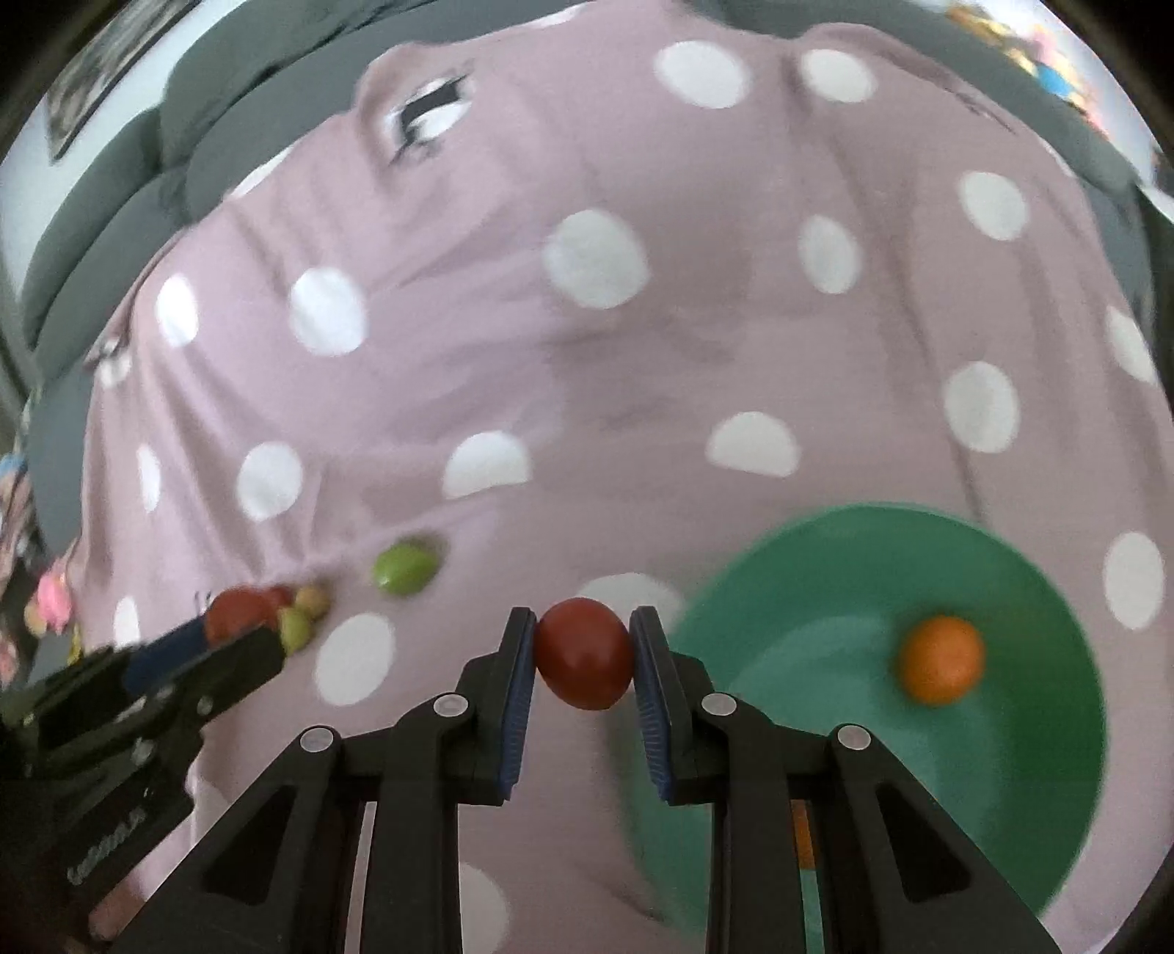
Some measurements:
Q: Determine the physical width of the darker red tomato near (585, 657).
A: 2.9 cm
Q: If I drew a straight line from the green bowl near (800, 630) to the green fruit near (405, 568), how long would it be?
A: 24.3 cm
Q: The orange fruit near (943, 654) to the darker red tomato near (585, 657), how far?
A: 17.4 cm
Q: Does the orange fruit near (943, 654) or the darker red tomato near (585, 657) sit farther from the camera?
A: the orange fruit
